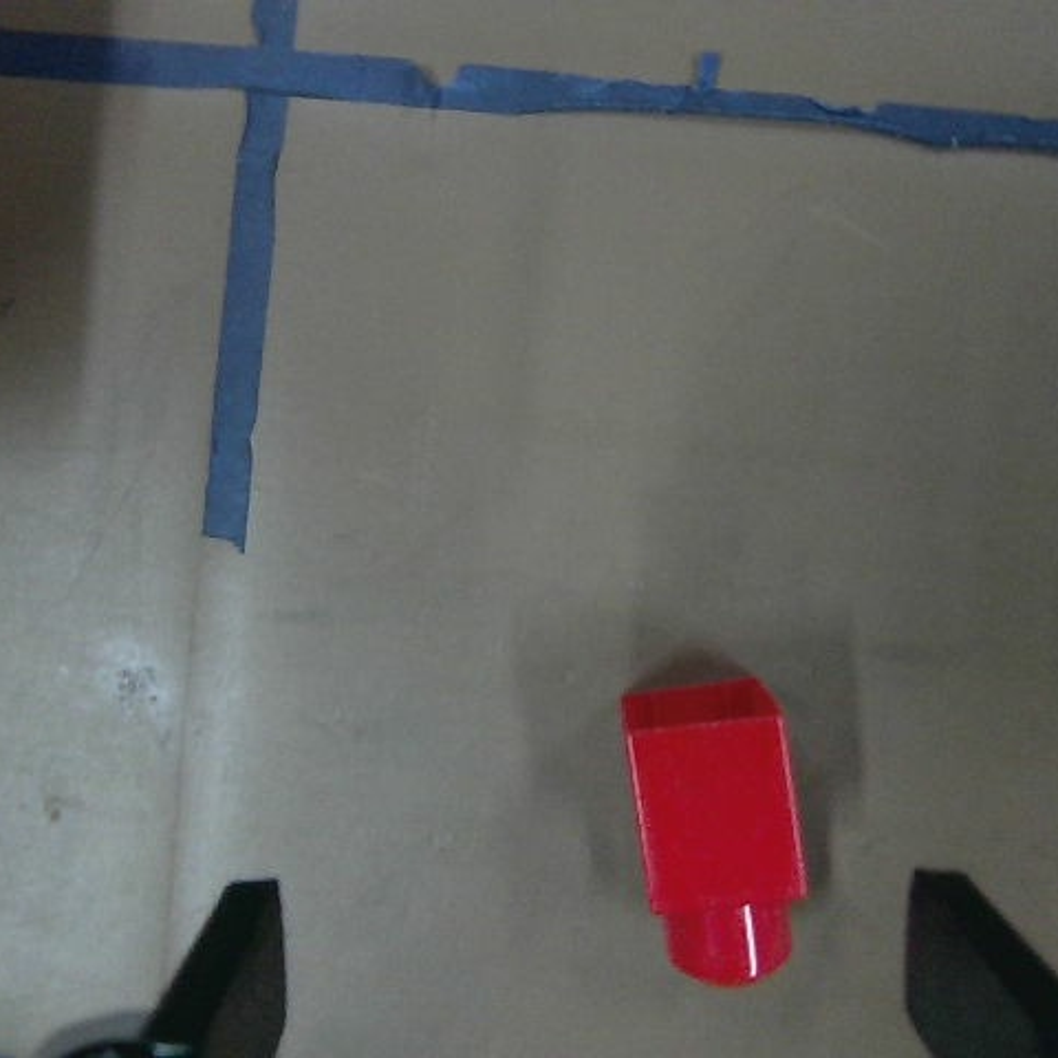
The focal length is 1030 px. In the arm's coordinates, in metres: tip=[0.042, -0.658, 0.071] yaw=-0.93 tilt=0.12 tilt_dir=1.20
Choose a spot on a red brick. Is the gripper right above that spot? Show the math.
Red brick: at (713, 827)
Going straight down, the gripper lands at: (588, 781)
Offset right in the image: about 0.024 m
Offset up in the image: about -0.002 m
Image right, in the arm's axes = (cos(yaw), sin(yaw)) = (cos(-0.93), sin(-0.93)) = (0.598, -0.802)
Image up, in the arm's axes = (-sin(yaw), cos(yaw)) = (0.802, 0.598)
Move = offset right * image right + offset up * image up = 0.024 * (0.598, -0.802) + (-0.002) * (0.802, 0.598) = (0.013, -0.020) m
New position = tip + move = (0.042, -0.658) + (0.013, -0.020) = (0.055, -0.678) m
Distance to move = sqrt(0.013^2 + (-0.020)^2) = 0.024 m
Lined up (within 0.02 m)? 0.024 >= 0.02, so no
